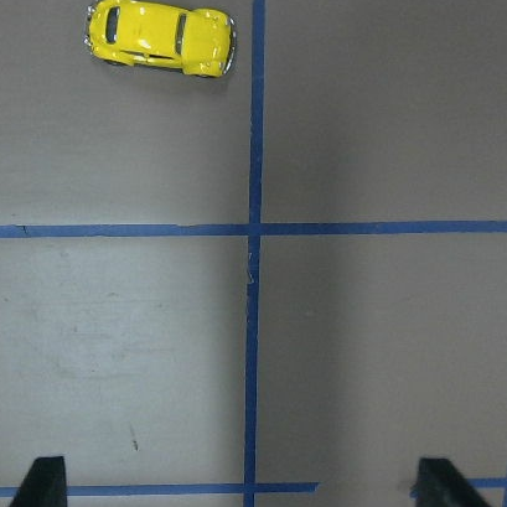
the car seen at 130,32 maximum length (millimetres): 112
required jaw opening for the car seen at 130,32 (millimetres): 43
the car seen at 130,32 camera distance (millimetres): 422
